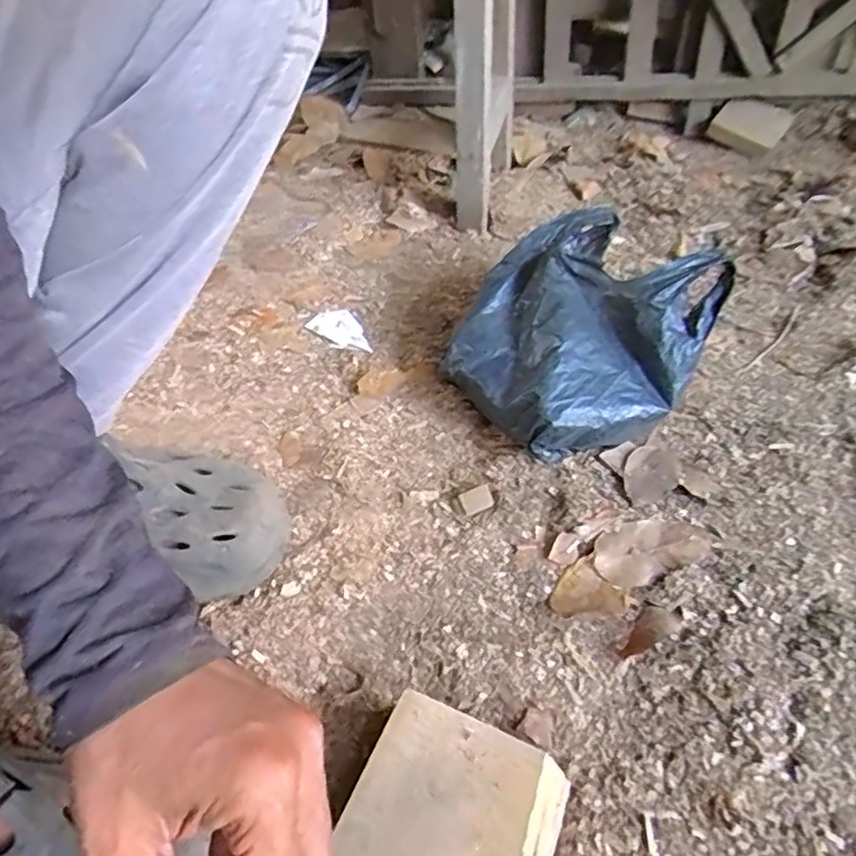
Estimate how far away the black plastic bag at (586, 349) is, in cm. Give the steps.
Edges: (618, 216), (494, 425)
True span ≈ 23.2 cm
Apparent span = √((618 - 494)² + (425 - 216)²) = 243 px
Focal length ≈ 630 px
Distance = focal length × true span / apparent span = 630 × 23.2 / 243 = 60.1 cm
